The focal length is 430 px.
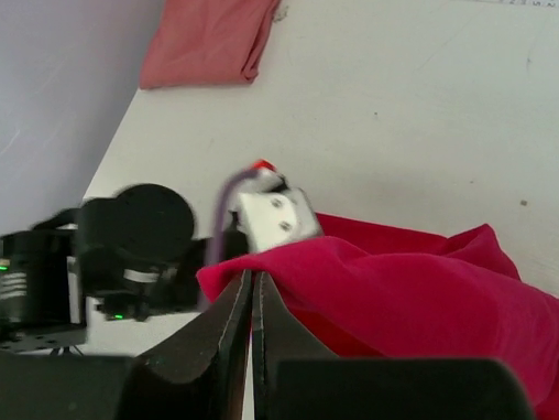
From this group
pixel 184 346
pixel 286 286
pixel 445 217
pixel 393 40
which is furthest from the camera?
pixel 393 40

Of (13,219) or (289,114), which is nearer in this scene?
(289,114)

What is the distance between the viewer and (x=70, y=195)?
873 millimetres

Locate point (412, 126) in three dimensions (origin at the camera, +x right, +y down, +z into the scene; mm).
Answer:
(160, -101, 529)

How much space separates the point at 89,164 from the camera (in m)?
0.877

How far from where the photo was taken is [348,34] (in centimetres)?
62.2

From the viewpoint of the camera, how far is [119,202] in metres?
0.265

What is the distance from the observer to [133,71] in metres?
0.875

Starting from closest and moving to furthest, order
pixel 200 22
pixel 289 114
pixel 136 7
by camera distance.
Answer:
pixel 289 114
pixel 200 22
pixel 136 7

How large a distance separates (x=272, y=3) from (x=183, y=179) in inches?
12.29

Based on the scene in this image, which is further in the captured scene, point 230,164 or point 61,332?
point 230,164

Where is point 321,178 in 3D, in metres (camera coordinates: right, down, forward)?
(0.056, -0.042, 0.573)

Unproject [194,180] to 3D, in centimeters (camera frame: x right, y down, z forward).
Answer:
(-13.8, -4.7, 69.8)

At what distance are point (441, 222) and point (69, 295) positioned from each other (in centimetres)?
37.6

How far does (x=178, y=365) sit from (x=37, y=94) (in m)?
0.837

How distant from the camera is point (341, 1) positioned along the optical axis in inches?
25.44

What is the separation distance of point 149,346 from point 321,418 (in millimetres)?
673

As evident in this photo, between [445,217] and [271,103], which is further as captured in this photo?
[271,103]

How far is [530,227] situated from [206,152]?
47.1cm

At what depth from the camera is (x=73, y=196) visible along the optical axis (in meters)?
0.876

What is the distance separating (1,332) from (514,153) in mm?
488

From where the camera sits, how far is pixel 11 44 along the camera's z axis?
70.4 centimetres

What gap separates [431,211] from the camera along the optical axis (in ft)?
1.595
